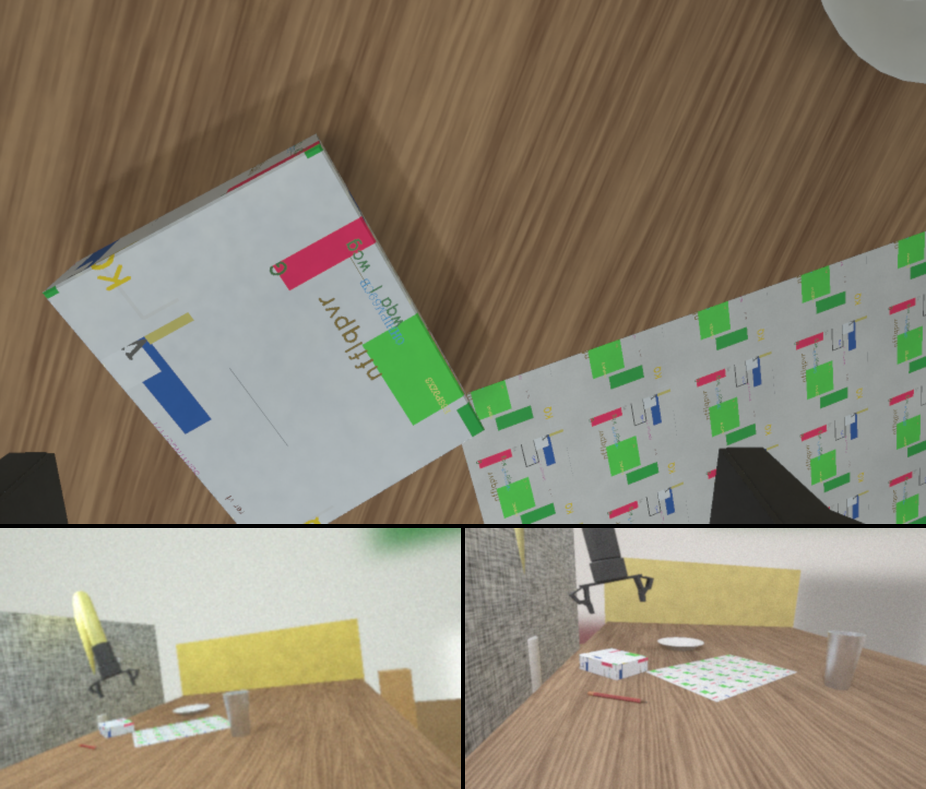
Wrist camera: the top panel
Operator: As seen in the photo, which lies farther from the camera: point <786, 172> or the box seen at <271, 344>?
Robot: Point <786, 172>.
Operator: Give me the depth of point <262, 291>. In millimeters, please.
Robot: 192 millimeters.
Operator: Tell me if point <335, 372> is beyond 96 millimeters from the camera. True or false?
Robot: True.
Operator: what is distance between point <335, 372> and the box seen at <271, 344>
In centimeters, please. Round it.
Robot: 2 centimeters.
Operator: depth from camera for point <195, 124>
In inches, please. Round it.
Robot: 8 inches.
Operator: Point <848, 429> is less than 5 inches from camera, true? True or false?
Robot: False.
